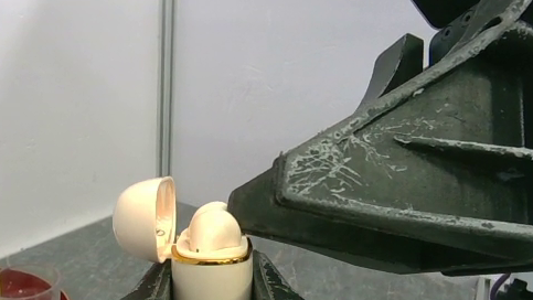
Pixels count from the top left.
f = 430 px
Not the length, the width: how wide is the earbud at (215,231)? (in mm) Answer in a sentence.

The width across the earbud at (215,231) works out to 13 mm.

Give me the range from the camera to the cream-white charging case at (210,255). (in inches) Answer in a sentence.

The cream-white charging case at (210,255) lies at roughly 4.3 in from the camera.

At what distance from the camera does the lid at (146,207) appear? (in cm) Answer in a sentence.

The distance between the lens and the lid at (146,207) is 11.1 cm.

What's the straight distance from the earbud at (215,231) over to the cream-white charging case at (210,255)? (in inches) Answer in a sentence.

In the real scene, the earbud at (215,231) and the cream-white charging case at (210,255) are separated by 0.3 in, point to point.

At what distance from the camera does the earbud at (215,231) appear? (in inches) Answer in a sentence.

The earbud at (215,231) lies at roughly 4.5 in from the camera.

